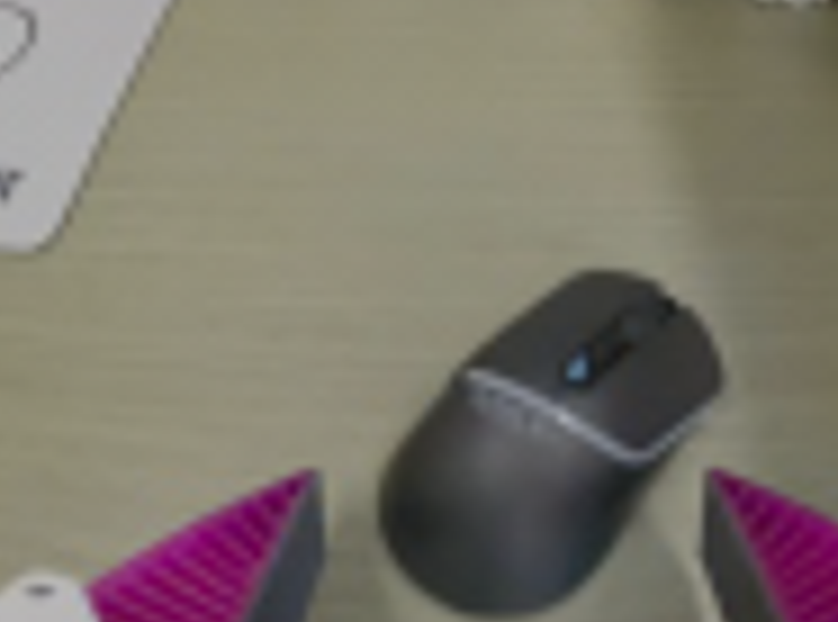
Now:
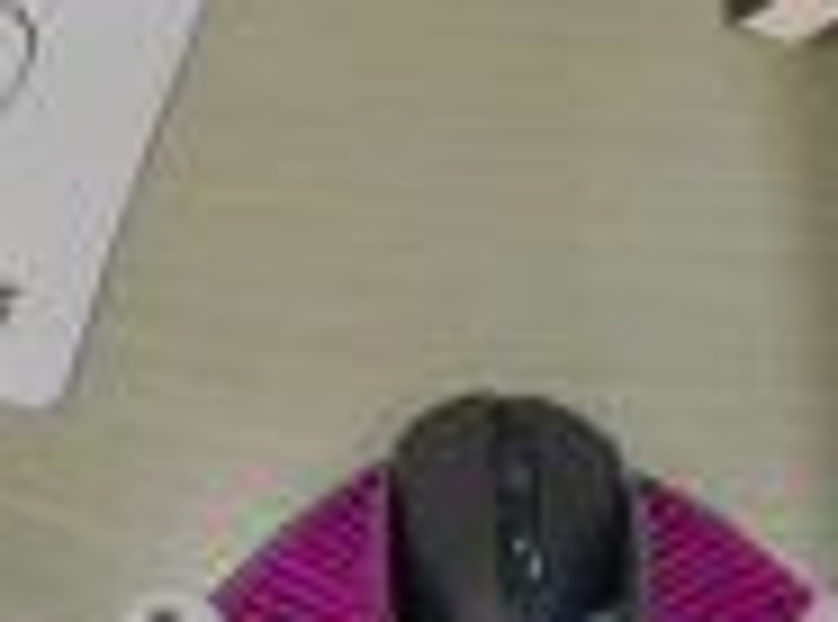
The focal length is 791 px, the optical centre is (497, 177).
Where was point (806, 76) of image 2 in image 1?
[659, 15]
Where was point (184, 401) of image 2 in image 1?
[155, 231]
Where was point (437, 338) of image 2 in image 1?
[361, 174]
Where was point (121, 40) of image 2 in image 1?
[108, 19]
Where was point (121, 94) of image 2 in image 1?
[109, 50]
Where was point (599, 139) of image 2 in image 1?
[486, 52]
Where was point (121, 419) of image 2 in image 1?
[101, 249]
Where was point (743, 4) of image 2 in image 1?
out of view
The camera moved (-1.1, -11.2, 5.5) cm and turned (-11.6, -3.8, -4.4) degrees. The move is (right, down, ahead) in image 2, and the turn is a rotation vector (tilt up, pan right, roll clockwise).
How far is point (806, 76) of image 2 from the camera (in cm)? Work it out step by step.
Match in image 1: (659, 15)
Lens distortion: too large to triangulate
Depth: about 30.0 cm
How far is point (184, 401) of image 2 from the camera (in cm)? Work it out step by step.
Match in image 1: (155, 231)
Lens distortion: too large to triangulate
Depth: about 21.9 cm
